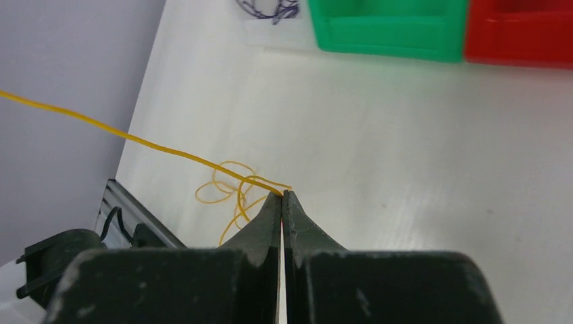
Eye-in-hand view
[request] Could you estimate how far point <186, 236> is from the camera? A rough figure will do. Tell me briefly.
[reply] The camera sees point <186, 236> at a depth of 41cm.
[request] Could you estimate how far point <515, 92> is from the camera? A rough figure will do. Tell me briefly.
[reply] The camera sees point <515, 92> at a depth of 19cm.
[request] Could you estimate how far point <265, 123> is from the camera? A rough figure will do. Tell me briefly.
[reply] The camera sees point <265, 123> at a depth of 34cm.
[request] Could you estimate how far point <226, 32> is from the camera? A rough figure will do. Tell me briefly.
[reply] The camera sees point <226, 32> at a depth of 42cm.
